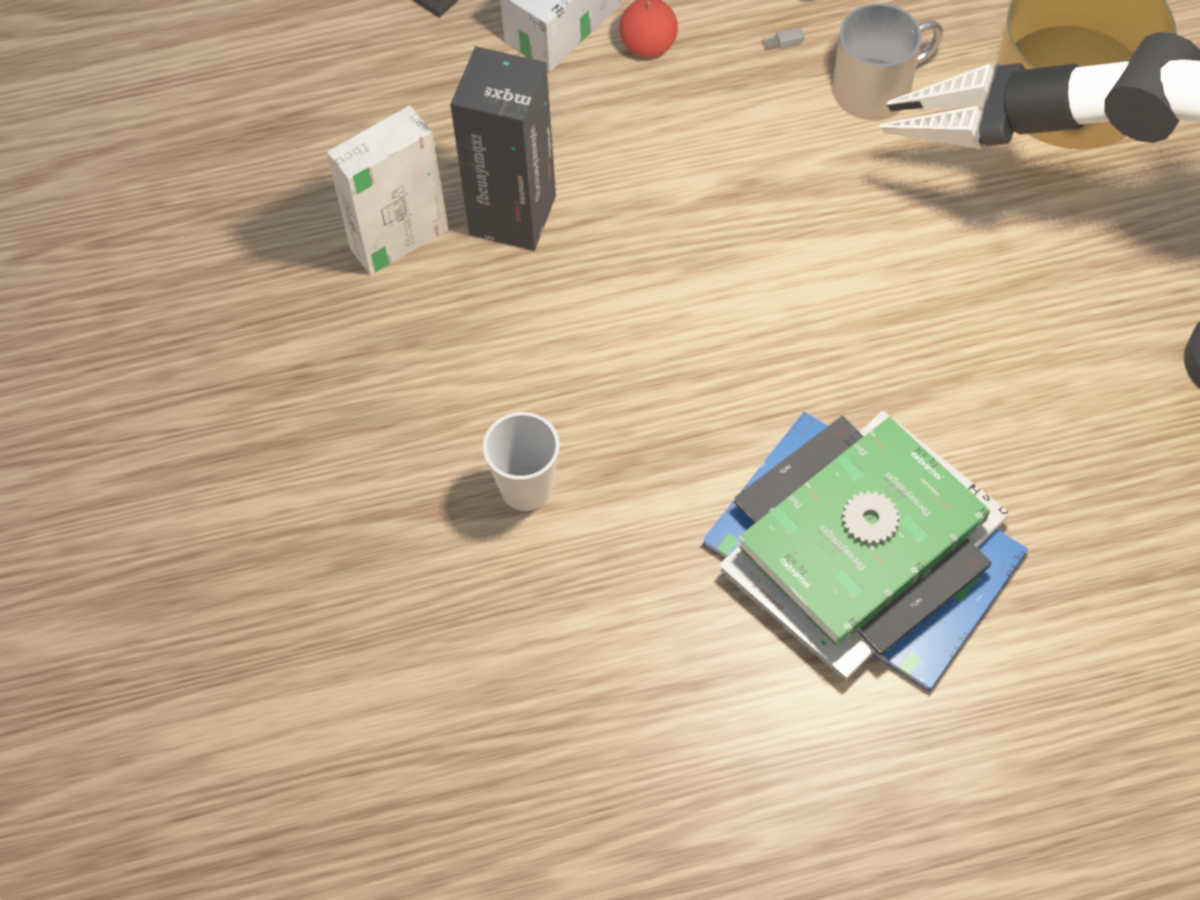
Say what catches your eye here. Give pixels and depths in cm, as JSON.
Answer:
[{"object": "cup", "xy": [522, 456], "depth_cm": 175.4}, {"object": "mug", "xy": [879, 44], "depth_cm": 196.9}]

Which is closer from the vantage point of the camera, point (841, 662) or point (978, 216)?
point (841, 662)

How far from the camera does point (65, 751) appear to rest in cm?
164.8

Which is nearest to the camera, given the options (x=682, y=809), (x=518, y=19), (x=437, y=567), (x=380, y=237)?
(x=682, y=809)

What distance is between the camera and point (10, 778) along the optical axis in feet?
5.37

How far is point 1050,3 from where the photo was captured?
6.465 ft

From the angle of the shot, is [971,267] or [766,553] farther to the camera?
[971,267]

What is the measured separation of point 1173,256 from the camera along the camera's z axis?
6.127 ft

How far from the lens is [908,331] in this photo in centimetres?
183.3

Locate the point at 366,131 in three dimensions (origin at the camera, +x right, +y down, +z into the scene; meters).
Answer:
(-0.220, -0.300, 1.760)

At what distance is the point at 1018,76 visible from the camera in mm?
1702

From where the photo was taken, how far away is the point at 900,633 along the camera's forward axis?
164.7cm

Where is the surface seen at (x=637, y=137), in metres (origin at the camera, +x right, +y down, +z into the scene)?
(0.039, -0.327, 1.952)

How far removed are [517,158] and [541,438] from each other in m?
0.27

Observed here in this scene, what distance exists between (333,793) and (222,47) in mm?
854

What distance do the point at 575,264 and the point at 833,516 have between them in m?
0.40

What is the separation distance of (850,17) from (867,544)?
22.97 inches

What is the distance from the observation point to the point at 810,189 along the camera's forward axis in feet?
6.29
